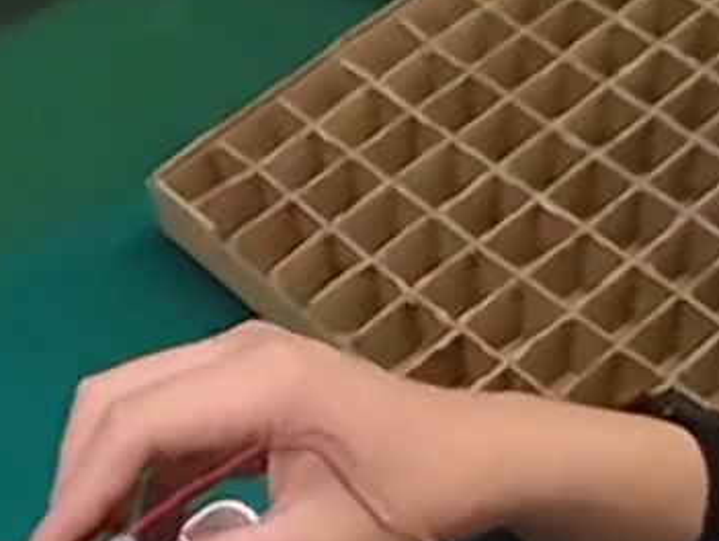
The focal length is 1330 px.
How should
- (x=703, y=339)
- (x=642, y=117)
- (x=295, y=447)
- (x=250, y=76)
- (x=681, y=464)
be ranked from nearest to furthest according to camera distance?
(x=295, y=447)
(x=681, y=464)
(x=703, y=339)
(x=642, y=117)
(x=250, y=76)

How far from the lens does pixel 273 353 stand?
38.1 centimetres

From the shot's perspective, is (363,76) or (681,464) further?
(363,76)

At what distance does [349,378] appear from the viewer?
0.389 metres

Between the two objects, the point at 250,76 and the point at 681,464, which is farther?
the point at 250,76

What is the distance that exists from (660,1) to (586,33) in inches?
1.87

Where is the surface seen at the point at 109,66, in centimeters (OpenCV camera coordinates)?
(-15.0, -12.2, 80.5)

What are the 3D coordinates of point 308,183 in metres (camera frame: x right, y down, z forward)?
(-0.025, -0.043, 0.663)

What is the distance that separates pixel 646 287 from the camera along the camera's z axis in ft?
1.946

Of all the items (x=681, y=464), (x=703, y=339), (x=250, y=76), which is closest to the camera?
(x=681, y=464)

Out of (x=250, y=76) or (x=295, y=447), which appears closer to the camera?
(x=295, y=447)

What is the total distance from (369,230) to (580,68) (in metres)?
0.140

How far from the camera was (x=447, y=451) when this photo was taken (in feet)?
1.298

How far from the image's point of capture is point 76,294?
2.170 ft

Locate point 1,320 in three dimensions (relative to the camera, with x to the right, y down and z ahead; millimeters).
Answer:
(-176, 25, 651)

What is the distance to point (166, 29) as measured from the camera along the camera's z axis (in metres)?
0.817

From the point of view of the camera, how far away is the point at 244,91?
79.0cm

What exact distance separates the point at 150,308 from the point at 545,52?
241 mm

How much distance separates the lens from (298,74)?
0.692 metres

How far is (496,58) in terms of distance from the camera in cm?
70.7

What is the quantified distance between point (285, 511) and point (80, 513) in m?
0.058

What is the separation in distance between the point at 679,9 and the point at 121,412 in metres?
0.458

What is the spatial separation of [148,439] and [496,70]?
39.1 cm
